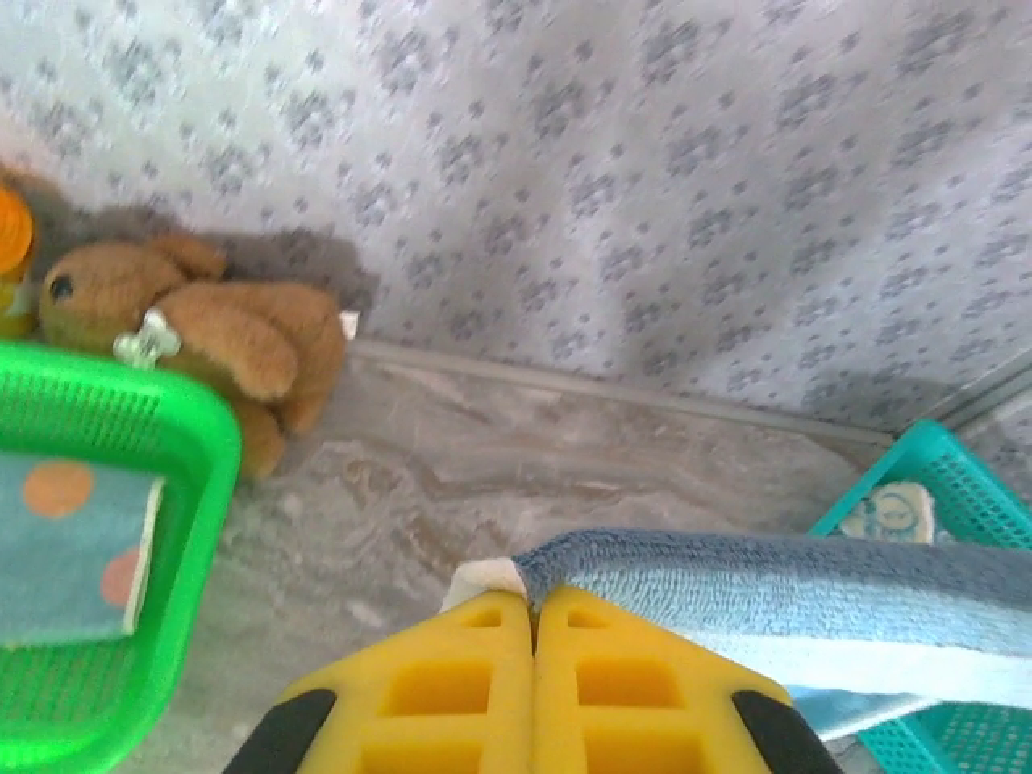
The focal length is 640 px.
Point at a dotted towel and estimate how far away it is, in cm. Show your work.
Pixel: (65, 549)
Edges: (81, 463), (81, 640)
Size in the image = 640 - 463 = 177 px
Physical size: about 13.0 cm
Depth = focal length * physical size / size in the image = 640 * 13.0 / 177 = 47.0 cm
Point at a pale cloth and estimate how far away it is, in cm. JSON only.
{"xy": [889, 513], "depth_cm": 71.0}
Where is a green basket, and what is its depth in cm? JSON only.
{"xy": [176, 426], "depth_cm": 47.0}
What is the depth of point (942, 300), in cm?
66.6
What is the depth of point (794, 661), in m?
0.120
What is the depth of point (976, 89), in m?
0.470
